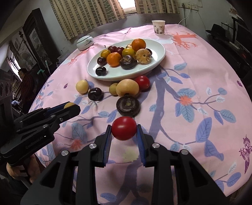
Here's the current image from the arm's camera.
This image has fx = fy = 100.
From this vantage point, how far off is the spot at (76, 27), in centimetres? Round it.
About 89 centimetres.

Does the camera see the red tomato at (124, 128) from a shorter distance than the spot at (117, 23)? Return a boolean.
True

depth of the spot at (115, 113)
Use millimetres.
About 190 millimetres.

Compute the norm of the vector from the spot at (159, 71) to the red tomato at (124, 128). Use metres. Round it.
About 0.19 metres.

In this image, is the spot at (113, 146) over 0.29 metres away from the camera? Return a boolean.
False

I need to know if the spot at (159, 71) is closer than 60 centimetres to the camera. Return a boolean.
True

